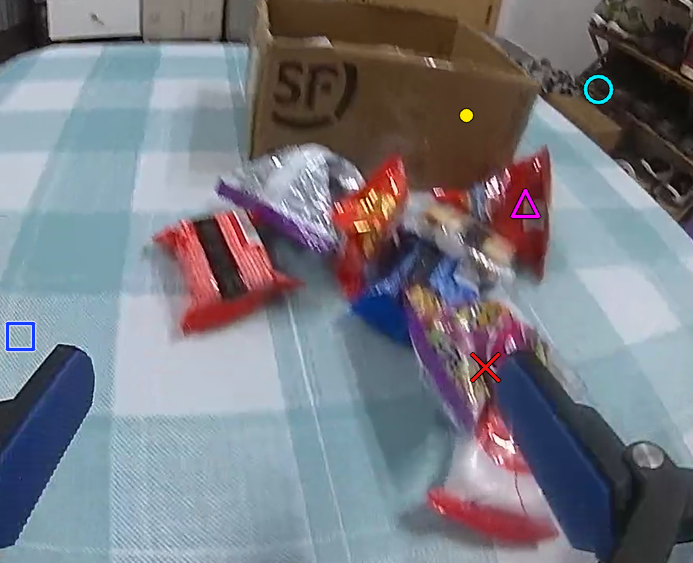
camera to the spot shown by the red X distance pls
Roughly 20.8 centimeters
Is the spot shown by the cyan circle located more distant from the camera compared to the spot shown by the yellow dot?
Yep
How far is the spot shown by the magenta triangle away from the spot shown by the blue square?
Roughly 32.5 centimeters
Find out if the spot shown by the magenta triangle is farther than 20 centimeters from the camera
Yep
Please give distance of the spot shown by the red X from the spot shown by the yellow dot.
Roughly 20.8 centimeters
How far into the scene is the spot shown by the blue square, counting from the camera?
Roughly 21.2 centimeters
